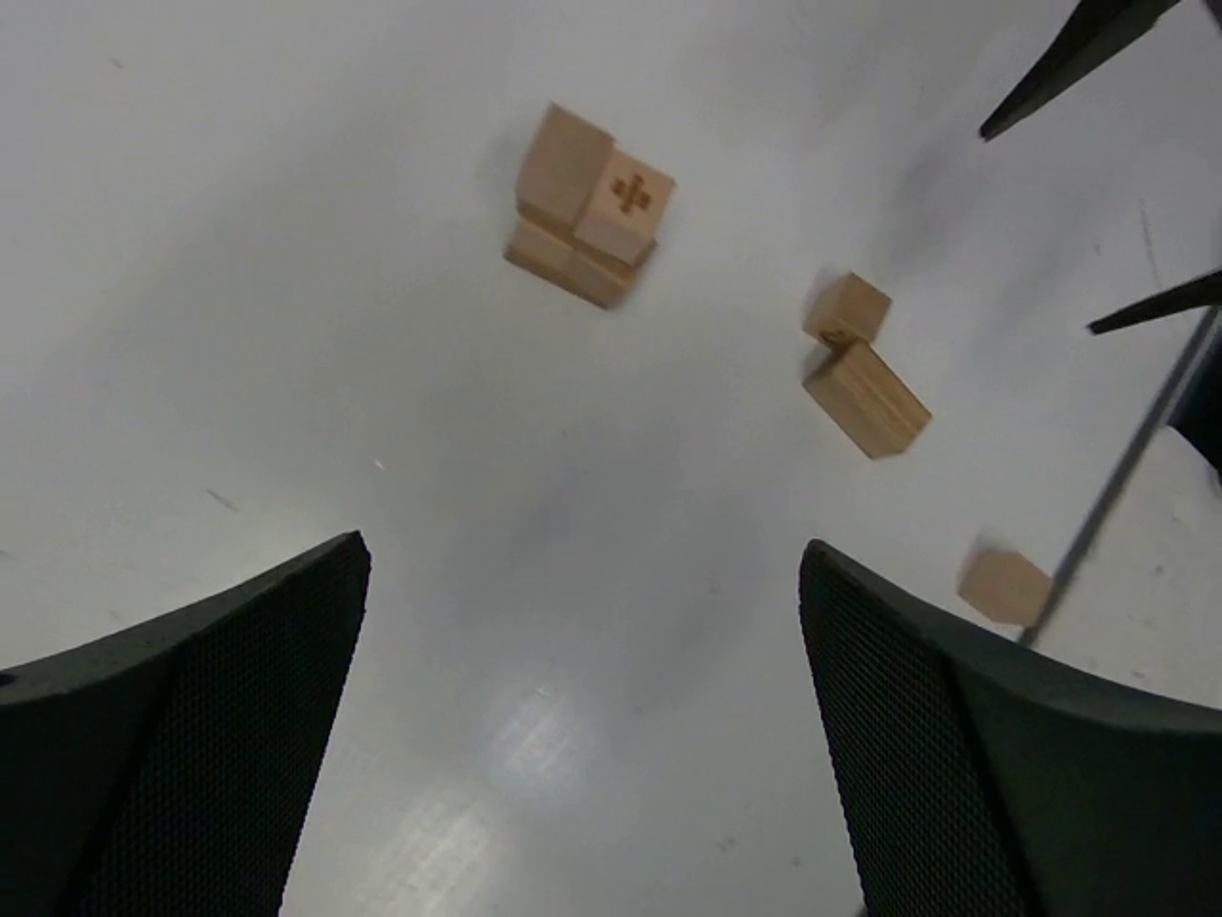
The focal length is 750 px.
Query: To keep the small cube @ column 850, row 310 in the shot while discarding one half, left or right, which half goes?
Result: Left.
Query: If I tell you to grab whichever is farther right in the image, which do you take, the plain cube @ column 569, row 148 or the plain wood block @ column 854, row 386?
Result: The plain wood block.
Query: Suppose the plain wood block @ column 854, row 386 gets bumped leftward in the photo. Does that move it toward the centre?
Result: Yes.
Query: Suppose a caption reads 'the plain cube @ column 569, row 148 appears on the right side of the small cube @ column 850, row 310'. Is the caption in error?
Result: Yes.
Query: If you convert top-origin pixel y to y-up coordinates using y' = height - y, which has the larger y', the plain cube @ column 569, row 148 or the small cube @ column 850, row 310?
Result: The plain cube.
